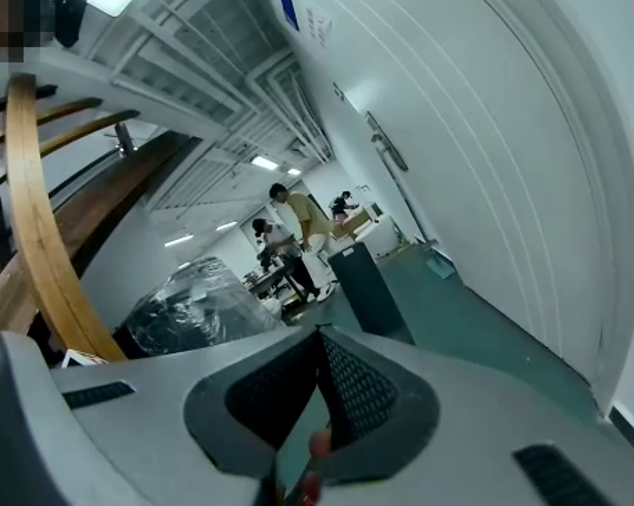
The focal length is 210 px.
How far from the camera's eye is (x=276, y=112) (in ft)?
7.608

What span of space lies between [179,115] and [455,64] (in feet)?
7.074

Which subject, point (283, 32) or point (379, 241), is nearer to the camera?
point (283, 32)

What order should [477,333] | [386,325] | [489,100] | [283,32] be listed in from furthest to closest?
[283,32] → [477,333] → [489,100] → [386,325]

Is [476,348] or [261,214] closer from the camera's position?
[476,348]

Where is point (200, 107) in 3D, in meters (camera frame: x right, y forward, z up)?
(-1.316, 1.808, 1.562)

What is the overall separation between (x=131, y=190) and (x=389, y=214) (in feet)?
10.786

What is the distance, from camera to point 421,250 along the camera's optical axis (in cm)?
211.0

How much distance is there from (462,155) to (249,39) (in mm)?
1998

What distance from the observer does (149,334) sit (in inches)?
38.49

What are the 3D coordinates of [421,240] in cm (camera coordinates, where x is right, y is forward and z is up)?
(104.0, 197.1, 10.5)

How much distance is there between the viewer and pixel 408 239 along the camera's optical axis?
9.358 ft

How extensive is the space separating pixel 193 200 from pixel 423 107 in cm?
427.7

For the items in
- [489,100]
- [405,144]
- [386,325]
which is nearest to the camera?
[386,325]

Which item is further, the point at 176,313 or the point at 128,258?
the point at 128,258

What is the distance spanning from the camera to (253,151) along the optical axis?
11.077ft

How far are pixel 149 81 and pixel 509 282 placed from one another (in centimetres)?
263.1

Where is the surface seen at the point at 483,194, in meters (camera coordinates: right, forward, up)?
(0.474, 0.485, 0.151)

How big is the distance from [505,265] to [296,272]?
248.4cm

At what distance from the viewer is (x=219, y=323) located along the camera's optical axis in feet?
3.728

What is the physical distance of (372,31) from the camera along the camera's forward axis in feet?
1.235

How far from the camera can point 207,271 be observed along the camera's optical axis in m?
1.275

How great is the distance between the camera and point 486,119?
30.5 cm
